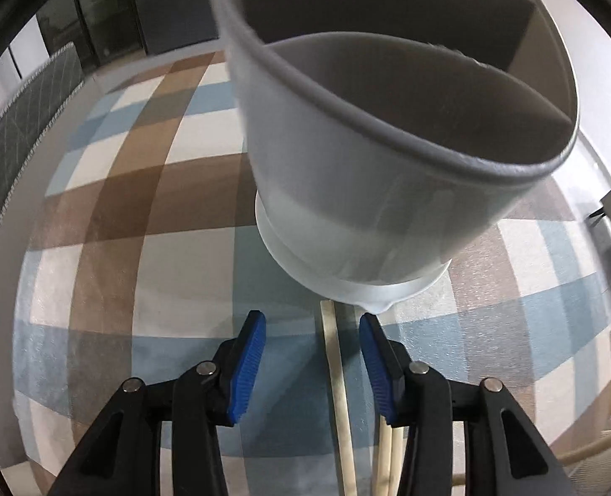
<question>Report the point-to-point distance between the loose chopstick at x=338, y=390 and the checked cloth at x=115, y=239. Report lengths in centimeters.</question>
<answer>16.7cm.</answer>
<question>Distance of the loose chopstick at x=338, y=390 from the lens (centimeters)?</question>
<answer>10.9cm.</answer>
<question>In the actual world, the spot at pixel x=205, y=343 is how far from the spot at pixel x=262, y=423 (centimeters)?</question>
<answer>4.9cm.</answer>
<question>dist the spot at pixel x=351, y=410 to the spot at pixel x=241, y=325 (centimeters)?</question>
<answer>7.0cm.</answer>
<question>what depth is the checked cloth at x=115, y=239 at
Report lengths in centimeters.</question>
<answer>14.3cm.</answer>
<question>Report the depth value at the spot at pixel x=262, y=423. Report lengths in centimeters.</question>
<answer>10.2cm.</answer>
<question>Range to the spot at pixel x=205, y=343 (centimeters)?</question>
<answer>11.9cm.</answer>
